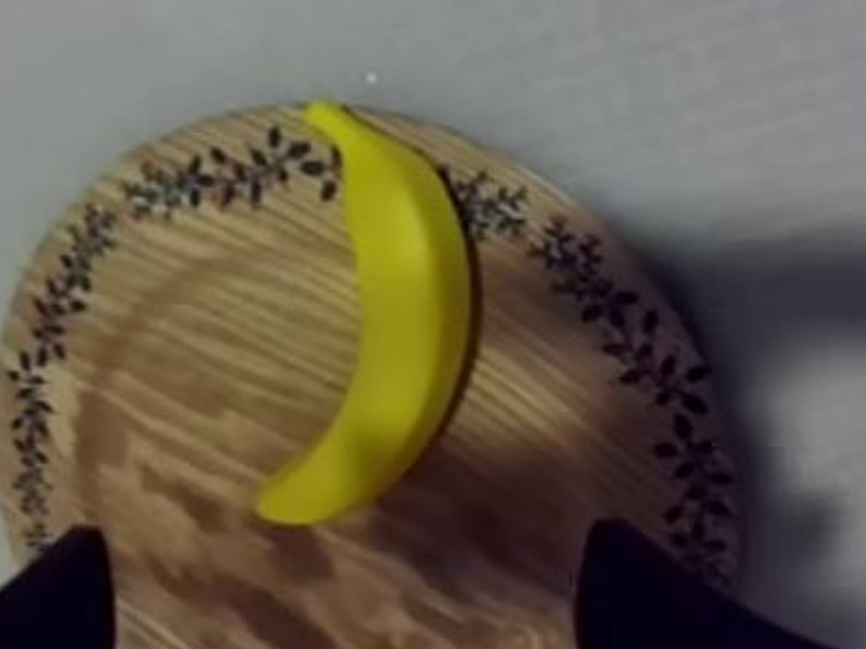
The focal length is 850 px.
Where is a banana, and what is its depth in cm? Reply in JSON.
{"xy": [412, 260], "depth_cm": 25.9}
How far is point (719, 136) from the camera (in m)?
0.248
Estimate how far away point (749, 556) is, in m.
0.265
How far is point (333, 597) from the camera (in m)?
0.320
